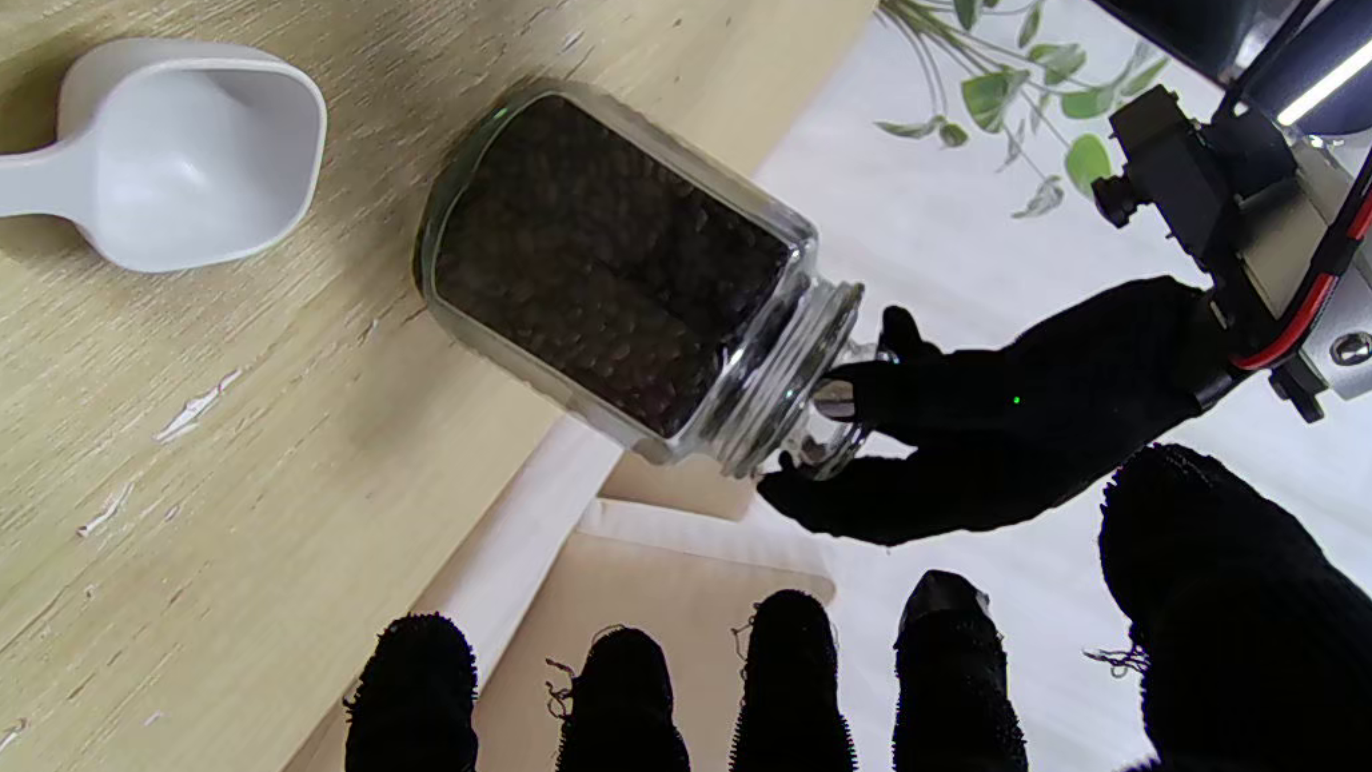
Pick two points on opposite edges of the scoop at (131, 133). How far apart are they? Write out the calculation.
True size ~ 4.1 cm
Opposite edges: (122, 267), (139, 38)
Size in the image = sqrt((139 - 122)**2 + (267 - 38)**2) = 230 px
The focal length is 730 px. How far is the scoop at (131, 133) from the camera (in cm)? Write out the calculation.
Distance = focal length * true size / size in the image = 730 * 4.1 / 230 = 13.0 cm
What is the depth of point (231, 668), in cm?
32.0
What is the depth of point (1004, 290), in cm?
81.8
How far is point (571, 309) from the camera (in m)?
0.255
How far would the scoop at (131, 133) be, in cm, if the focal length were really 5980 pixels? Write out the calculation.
Distance = focal length * true size / size in the image = 5980 * 4.1 / 230 = 106.6 cm
